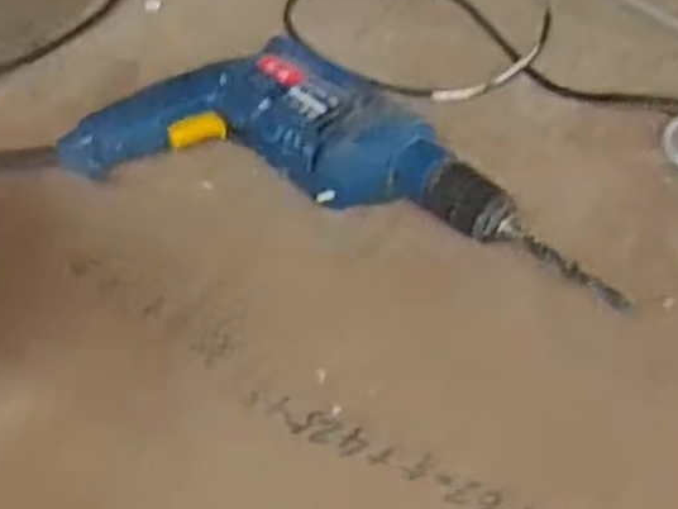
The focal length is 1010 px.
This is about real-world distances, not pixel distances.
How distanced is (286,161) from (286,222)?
4.1cm

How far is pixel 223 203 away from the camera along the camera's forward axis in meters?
0.69

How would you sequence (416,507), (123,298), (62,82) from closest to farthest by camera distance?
1. (416,507)
2. (123,298)
3. (62,82)

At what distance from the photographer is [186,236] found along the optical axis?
674 mm

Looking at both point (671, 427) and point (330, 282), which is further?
point (330, 282)

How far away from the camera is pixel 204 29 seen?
844mm

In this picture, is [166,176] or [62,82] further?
[62,82]

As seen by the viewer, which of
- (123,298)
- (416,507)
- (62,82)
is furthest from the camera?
(62,82)

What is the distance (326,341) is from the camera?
0.63 m

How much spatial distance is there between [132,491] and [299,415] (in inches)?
4.21

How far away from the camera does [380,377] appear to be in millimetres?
618

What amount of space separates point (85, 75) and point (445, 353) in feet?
1.24

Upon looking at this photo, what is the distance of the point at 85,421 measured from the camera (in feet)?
1.94

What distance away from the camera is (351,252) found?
2.203 ft

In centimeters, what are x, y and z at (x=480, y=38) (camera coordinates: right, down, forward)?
(11.8, -18.0, 84.8)

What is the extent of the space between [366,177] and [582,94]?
8.34 inches

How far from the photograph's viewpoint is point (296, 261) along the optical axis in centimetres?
66.6

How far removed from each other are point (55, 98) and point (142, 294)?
0.22 metres

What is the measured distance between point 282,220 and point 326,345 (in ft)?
0.33

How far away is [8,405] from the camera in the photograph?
59.6 cm

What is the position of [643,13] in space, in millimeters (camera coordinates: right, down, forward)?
(258, -205, 867)

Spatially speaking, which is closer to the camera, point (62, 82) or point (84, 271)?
point (84, 271)

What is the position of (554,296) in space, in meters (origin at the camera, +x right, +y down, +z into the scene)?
(0.138, 0.027, 0.653)
